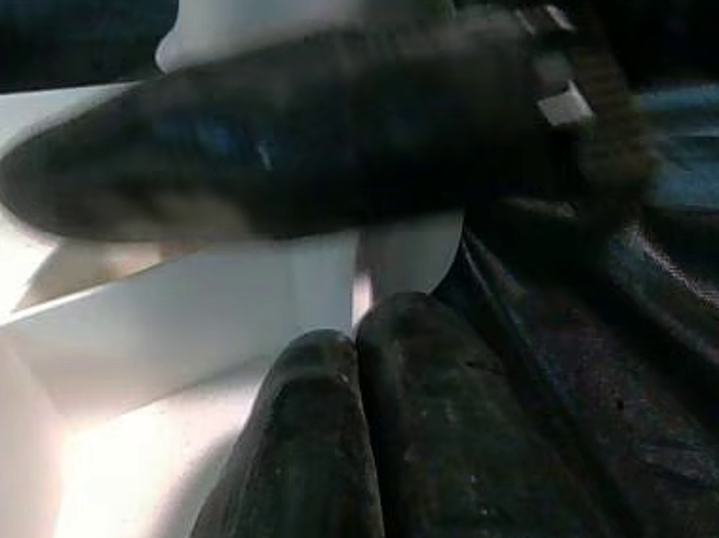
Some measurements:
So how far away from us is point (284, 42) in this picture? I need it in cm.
Close to 8.1 cm.

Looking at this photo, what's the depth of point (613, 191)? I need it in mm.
The camera is 85 mm from point (613, 191).

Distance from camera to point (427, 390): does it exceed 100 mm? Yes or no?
No

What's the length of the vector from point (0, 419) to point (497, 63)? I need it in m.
The distance is about 0.089 m.

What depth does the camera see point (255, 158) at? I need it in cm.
It's about 8.0 cm away.

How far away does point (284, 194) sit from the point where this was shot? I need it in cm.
The camera is 8.2 cm from point (284, 194).

